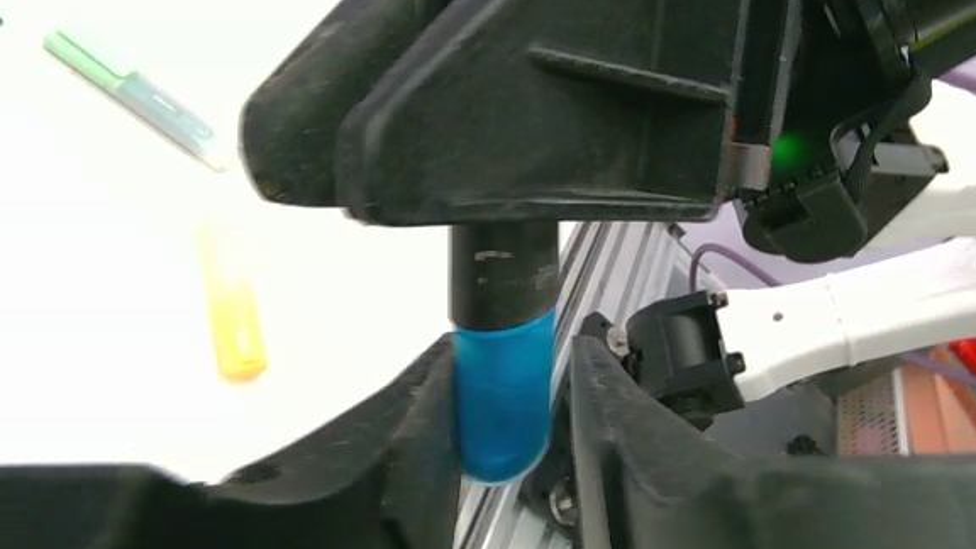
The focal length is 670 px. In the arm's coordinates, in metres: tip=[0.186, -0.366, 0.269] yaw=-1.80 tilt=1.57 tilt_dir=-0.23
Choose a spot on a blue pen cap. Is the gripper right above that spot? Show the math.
Blue pen cap: pixel (502, 365)
Spot straight below the gripper: (521, 346)
Error right in the picture ≈ -0.017 m
Error up in the picture ≈ -0.019 m
Picture right, in the arm's axes = (cos(yaw), sin(yaw)) = (cos(-1.80), sin(-1.80)) = (-0.227, -0.974)
Picture up, in the arm's axes = (-sin(yaw), cos(yaw)) = (0.974, -0.227)
Move = error right × picture right + error up × picture up = -0.017 × (-0.227, -0.974) + (-0.019) × (0.974, -0.227) = (-0.015, 0.021) m
Goal = tip + move = (0.186, -0.366) + (-0.015, 0.021) = (0.171, -0.345) m
Distance to move = √((-0.015)² + 0.021²) = 0.026 m
Lined up (within 0.02 m)? 0.026 ≥ 0.02, so no
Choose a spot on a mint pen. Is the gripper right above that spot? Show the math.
Mint pen: pixel (126, 85)
Spot straight below the gripper: (521, 346)
Error right in the picture ≈ -0.121 m
Error up in the picture ≈ 0.257 m
Picture right, in the arm's axes = (cos(yaw), sin(yaw)) = (cos(-1.80), sin(-1.80)) = (-0.227, -0.974)
Picture up, in the arm's axes = (-sin(yaw), cos(yaw)) = (0.974, -0.227)
Move = error right × picture right + error up × picture up = -0.121 × (-0.227, -0.974) + 0.257 × (0.974, -0.227) = (0.278, 0.060) m
Goal = tip + move = (0.186, -0.366) + (0.278, 0.060) = (0.464, -0.306) m
Distance to move = √(0.278² + 0.060²) = 0.284 m
Lined up (within 0.02 m)? 0.284 ≥ 0.02, so no
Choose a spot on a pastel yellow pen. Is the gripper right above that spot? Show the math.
Pastel yellow pen: pixel (231, 302)
Spot straight below the gripper: (521, 346)
Error right in the picture ≈ -0.022 m
Error up in the picture ≈ 0.142 m
Picture right, in the arm's axes = (cos(yaw), sin(yaw)) = (cos(-1.80), sin(-1.80)) = (-0.227, -0.974)
Picture up, in the arm's axes = (-sin(yaw), cos(yaw)) = (0.974, -0.227)
Move = error right × picture right + error up × picture up = -0.022 × (-0.227, -0.974) + 0.142 × (0.974, -0.227) = (0.143, -0.011) m
Goal = tip + move = (0.186, -0.366) + (0.143, -0.011) = (0.329, -0.377) m
Distance to move = √(0.143² + (-0.011)²) = 0.143 m
Lined up (within 0.02 m)? 0.143 ≥ 0.02, so no
